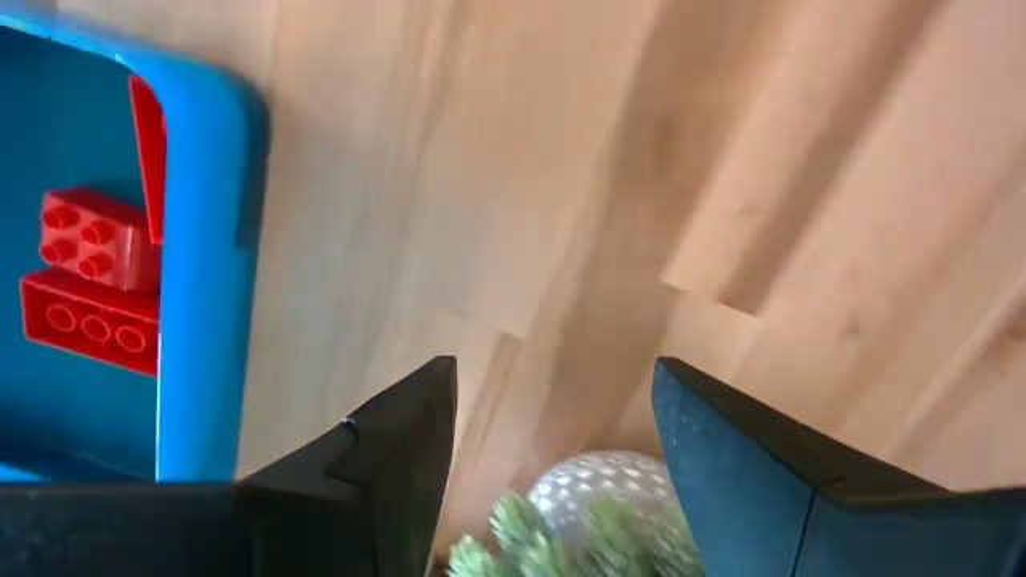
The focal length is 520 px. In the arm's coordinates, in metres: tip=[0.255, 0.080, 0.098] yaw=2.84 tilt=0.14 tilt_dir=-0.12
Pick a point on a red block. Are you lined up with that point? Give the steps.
Red block: at (93, 242)
Spot straight below the gripper: (580, 238)
Offset right in the picture ≈ -0.201 m
Offset up in the picture ≈ 0.001 m
Picture right, in the arm's axes = (cos(yaw), sin(yaw)) = (cos(2.84), sin(2.84)) = (-0.955, 0.297)
Picture up, in the arm's axes = (-sin(yaw), cos(yaw)) = (-0.297, -0.955)
Move = offset right × picture right + offset up × picture up = -0.201 × (-0.955, 0.297) + 0.001 × (-0.297, -0.955) = (0.192, -0.061) m
Goal = tip + move = (0.255, 0.080) + (0.192, -0.061) = (0.447, 0.019) m
Distance to move = √(0.192² + (-0.061)²) = 0.201 m
Lined up (within 0.02 m)? 0.201 ≥ 0.02, so no
